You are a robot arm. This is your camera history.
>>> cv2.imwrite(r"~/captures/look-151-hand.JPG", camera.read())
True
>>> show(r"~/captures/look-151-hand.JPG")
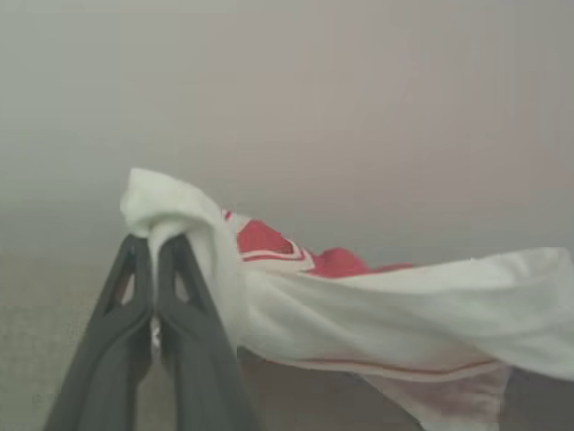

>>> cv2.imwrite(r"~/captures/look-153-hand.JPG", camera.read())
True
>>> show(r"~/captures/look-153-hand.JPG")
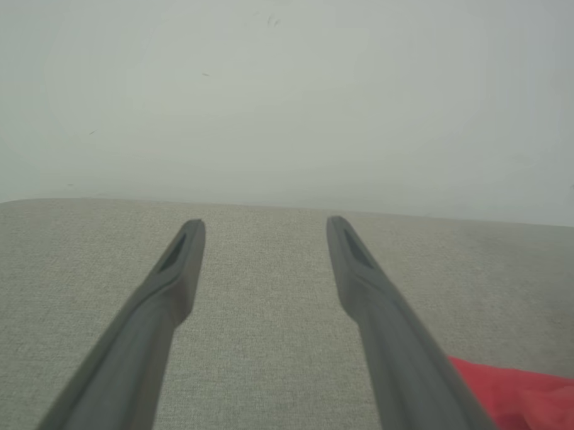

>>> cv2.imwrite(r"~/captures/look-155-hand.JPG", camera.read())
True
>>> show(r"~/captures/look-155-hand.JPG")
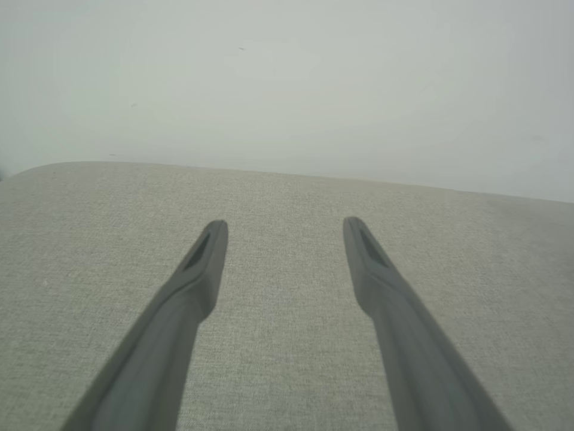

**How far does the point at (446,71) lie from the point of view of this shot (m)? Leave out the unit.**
0.547

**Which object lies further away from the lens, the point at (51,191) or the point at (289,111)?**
point at (289,111)

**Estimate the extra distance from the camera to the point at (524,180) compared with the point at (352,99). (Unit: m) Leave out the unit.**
0.097

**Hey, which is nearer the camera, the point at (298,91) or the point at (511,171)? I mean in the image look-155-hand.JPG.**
point at (298,91)

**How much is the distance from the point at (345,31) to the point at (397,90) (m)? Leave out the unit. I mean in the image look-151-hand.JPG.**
0.068

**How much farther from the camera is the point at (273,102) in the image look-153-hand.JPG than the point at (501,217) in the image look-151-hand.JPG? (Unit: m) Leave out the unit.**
0.077

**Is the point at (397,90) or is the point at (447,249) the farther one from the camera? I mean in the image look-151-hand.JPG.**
point at (447,249)

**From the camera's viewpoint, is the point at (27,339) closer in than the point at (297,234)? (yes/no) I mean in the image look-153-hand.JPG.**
Yes.

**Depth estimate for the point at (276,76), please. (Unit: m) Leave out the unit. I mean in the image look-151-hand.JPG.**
0.366

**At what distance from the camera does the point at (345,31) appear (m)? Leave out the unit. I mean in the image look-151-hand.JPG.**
0.354

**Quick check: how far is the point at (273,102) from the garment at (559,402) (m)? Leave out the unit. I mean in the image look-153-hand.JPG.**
0.536

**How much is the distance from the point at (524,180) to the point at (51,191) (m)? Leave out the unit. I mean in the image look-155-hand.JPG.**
0.922

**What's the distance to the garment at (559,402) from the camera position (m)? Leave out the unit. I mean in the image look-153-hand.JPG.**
0.229

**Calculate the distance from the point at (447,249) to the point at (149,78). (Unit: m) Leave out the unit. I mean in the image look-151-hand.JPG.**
0.338

